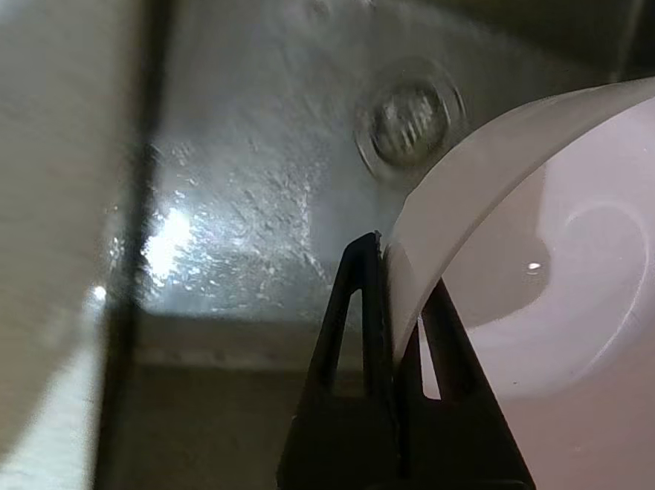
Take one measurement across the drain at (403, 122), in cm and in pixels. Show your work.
Actual size ≈ 11.9 cm
Opposite edges: (365, 162), (448, 77)
Apparent size = √((448 - 365)² + (162 - 77)²) = 119 px
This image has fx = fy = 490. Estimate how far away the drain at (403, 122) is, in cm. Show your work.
Distance = focal length × actual size / apparent size = 490 × 11.9 / 119 = 49.0 cm
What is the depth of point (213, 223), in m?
0.453
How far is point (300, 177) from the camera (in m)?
0.468
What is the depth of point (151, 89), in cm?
39.5
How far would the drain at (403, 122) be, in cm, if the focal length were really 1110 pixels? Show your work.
Distance = focal length × actual size / apparent size = 1110 × 11.9 / 119 = 111.0 cm
